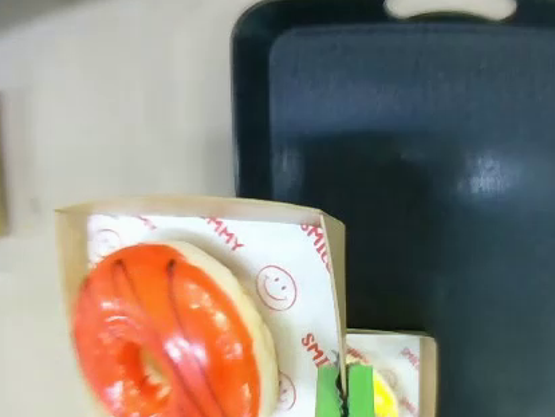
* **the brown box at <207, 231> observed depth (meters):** 0.16
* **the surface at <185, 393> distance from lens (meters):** 0.15
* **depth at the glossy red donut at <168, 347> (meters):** 0.15
